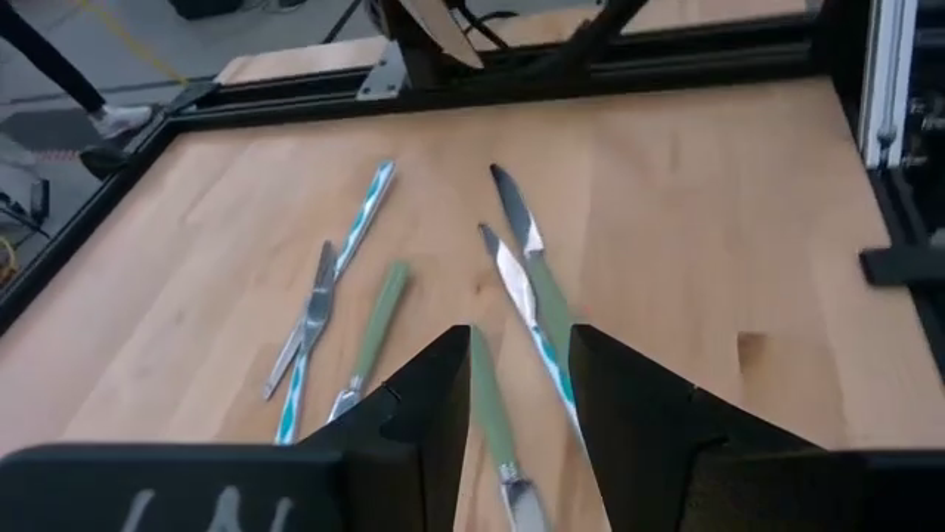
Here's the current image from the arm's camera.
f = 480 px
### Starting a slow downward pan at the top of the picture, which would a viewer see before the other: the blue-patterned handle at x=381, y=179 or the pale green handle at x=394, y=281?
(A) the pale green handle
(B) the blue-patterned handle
(B)

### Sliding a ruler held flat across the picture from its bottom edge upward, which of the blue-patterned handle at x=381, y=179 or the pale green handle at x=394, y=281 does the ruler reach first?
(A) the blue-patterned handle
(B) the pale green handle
(B)

